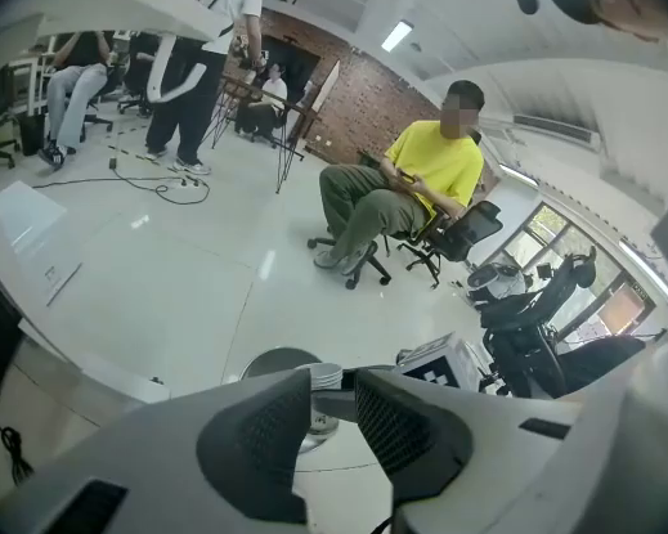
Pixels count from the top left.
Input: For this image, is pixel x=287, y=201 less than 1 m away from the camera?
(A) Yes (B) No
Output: (B) No
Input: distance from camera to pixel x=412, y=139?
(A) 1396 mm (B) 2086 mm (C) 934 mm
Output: (C) 934 mm
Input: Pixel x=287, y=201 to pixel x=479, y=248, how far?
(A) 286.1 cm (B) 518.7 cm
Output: (B) 518.7 cm
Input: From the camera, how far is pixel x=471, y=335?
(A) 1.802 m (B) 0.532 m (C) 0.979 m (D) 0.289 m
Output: (A) 1.802 m
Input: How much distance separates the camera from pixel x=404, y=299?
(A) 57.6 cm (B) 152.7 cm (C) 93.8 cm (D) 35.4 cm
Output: (B) 152.7 cm
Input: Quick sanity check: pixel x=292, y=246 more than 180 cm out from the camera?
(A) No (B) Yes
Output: (A) No
